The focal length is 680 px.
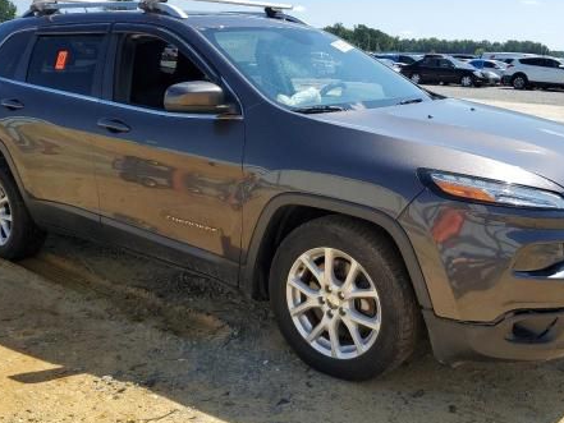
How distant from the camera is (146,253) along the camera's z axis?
4057mm

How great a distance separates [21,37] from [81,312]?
6.88 feet

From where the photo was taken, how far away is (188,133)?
12.0 ft

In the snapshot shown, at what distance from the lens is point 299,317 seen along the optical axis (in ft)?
11.3

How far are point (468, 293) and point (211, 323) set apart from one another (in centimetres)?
171

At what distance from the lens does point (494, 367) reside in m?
3.56

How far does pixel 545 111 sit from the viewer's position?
19.2m

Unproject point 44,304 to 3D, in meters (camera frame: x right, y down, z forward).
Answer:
(-1.49, 0.58, 4.30)

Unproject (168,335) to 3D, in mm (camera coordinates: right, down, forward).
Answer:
(-646, 703, 3896)

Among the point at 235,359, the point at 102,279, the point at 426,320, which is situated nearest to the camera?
the point at 426,320

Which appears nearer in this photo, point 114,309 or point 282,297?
point 282,297

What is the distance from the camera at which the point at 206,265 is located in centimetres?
374

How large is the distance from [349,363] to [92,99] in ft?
7.43

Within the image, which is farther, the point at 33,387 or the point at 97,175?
the point at 97,175

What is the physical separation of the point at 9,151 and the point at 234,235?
2125mm

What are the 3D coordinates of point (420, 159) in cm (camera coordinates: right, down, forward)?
(61, -23, 297)

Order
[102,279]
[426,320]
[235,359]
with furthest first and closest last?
[102,279]
[235,359]
[426,320]

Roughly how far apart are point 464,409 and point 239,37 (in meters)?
2.35

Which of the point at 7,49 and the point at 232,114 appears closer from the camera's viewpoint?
the point at 232,114

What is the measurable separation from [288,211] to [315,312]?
0.53 m

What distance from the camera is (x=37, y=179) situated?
4.59m

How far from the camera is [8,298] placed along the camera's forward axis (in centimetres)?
439

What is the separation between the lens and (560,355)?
3.01 meters
